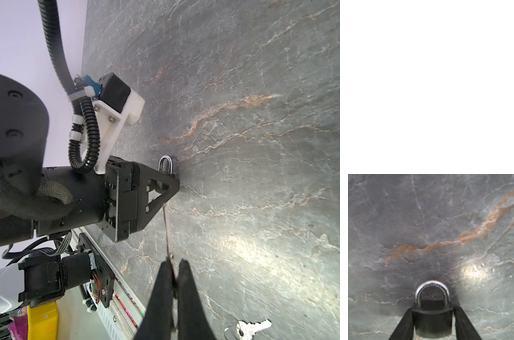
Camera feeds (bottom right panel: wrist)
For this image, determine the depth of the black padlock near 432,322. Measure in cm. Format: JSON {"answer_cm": 8.3}
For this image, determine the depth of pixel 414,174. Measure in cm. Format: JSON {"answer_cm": 6.0}
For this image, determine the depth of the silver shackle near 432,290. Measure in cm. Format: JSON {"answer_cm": 8.9}
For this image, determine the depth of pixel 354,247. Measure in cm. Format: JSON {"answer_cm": 7.7}
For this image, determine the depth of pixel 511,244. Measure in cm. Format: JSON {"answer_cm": 7.4}
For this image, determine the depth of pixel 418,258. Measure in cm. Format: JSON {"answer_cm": 7.9}
